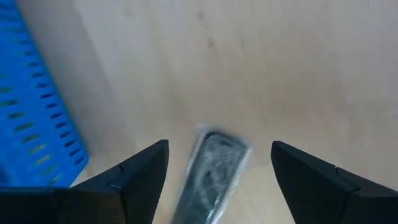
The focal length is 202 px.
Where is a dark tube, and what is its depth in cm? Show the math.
Location: (212, 174)
Endpoints: (186, 173), (230, 191)
Apparent span = √((230 − 186)² + (191 − 173)²) = 48 px
Physical span ≈ 3.5 cm
Depth = focal length × physical span ÷ apparent span = 202 × 3.5 ÷ 48 = 14.7 cm
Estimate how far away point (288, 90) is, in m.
0.120
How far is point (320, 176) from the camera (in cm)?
6.8
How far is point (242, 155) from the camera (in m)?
0.136
